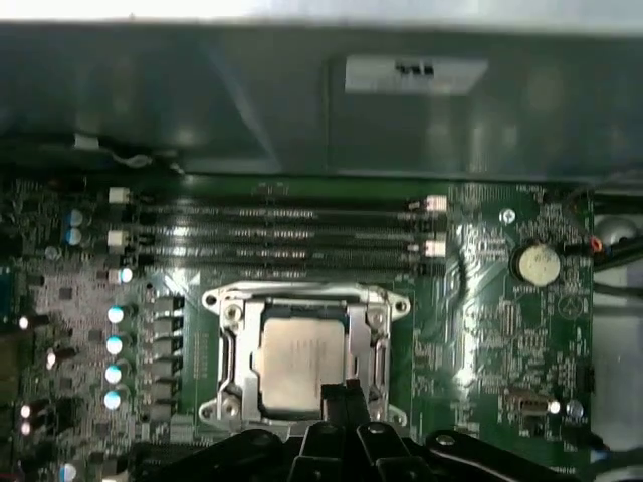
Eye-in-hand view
the spot at <575, 97> camera range: 4.0 inches
the cpu at <298, 362> camera range: 7.5 inches
the spot at <127, 121> camera range: 5.2 inches
the spot at <192, 210> camera range: 7.8 inches
